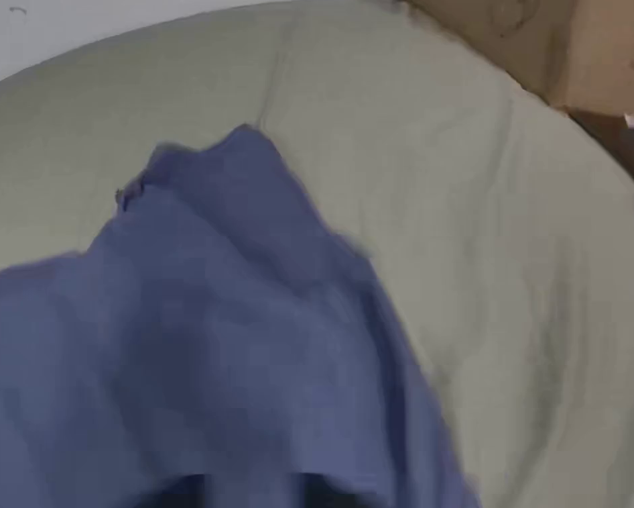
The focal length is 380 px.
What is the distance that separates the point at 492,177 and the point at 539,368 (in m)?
0.180

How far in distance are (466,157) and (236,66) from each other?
0.328m

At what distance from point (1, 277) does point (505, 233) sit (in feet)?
1.359

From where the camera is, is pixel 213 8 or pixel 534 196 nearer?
pixel 534 196

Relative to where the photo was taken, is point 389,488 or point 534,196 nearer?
point 389,488

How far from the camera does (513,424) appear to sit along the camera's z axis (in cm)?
18.5

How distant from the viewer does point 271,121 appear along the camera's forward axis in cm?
37.2

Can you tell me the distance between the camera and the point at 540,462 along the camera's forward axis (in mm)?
170

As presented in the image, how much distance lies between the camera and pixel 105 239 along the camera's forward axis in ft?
0.877

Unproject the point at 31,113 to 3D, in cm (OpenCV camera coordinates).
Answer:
(-43.6, -25.0, 47.3)

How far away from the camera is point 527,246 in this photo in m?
0.272

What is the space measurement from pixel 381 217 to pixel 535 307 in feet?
0.417

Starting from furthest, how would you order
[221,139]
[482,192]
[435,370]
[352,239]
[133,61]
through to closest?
[133,61] → [221,139] → [482,192] → [352,239] → [435,370]

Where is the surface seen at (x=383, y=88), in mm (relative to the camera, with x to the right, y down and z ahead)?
(82, -195, 428)

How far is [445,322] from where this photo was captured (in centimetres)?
22.6

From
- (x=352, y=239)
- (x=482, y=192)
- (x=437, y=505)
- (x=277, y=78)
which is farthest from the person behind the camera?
(x=277, y=78)

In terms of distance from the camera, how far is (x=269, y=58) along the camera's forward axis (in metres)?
0.499

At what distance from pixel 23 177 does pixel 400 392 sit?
1.434 feet

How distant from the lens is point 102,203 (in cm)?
29.8

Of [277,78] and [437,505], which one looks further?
[277,78]

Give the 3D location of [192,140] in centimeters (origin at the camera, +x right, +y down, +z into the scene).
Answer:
(-11.7, -11.5, 35.4)

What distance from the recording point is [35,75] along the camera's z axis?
0.637m

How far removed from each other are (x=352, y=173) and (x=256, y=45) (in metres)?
0.369
